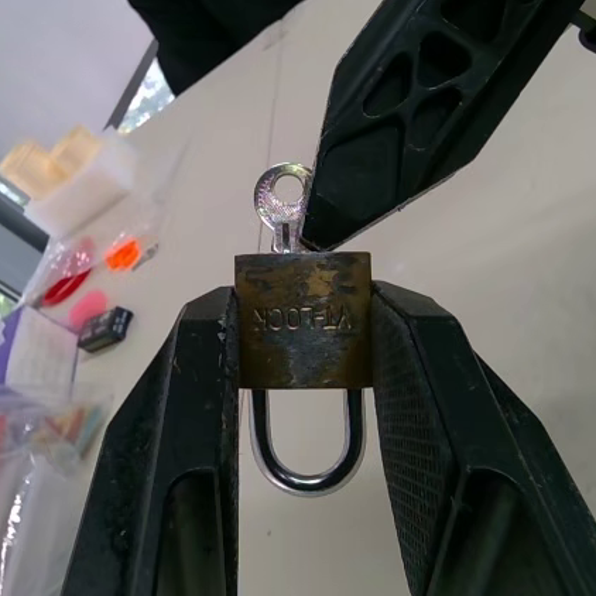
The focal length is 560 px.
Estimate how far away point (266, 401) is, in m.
0.096
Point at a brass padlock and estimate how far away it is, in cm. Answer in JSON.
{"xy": [302, 300], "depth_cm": 9.3}
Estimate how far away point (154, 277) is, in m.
0.447
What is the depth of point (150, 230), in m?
0.513
